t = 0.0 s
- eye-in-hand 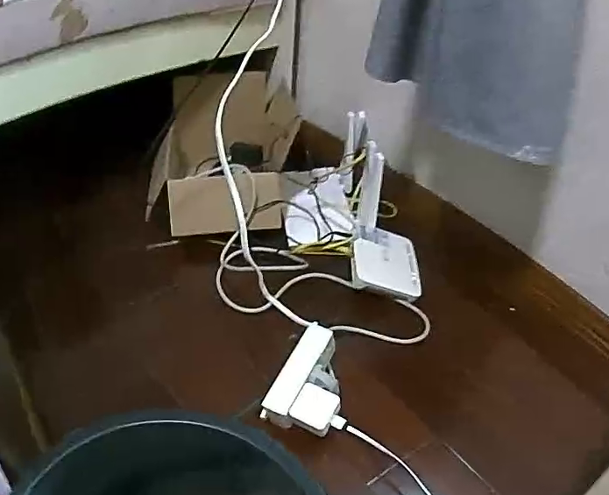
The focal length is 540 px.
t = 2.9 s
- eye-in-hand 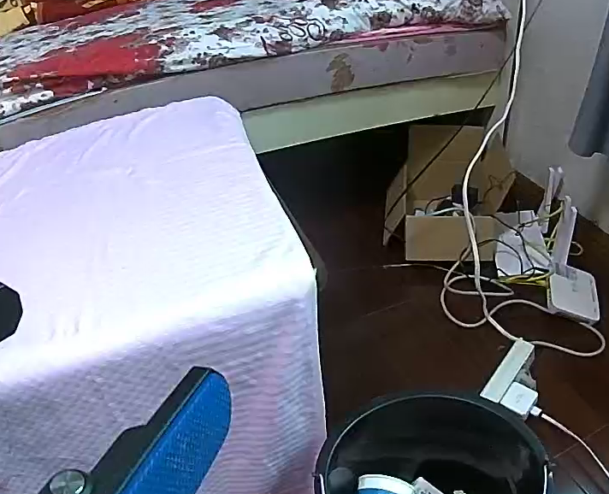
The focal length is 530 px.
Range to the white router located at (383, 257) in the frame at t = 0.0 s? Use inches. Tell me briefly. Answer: It's 34.1 in away.
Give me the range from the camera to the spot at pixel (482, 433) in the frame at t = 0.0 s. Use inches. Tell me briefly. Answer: That's 25.8 in.
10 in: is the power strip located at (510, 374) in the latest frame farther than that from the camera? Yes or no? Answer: Yes
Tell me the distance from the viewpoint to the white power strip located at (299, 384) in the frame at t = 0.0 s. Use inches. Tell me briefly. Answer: About 25.0 in.
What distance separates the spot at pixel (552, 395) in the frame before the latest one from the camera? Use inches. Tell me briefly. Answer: The depth is 28.0 in.
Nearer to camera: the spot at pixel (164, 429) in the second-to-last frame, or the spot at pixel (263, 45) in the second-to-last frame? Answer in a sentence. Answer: The spot at pixel (164, 429) in the second-to-last frame is in front.
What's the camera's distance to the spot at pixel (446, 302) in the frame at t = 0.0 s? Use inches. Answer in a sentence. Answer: The camera is 33.6 in from the spot at pixel (446, 302) in the frame at t = 0.0 s.
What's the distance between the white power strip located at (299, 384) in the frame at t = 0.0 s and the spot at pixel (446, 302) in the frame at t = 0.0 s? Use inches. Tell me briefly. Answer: My estimate is 13.1 in.
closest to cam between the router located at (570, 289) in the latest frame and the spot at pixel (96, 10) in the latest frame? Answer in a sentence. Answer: The router located at (570, 289) in the latest frame sits closer.
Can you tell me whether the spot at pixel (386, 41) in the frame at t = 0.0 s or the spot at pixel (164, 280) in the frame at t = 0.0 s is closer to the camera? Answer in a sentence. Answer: It's the spot at pixel (386, 41) in the frame at t = 0.0 s.
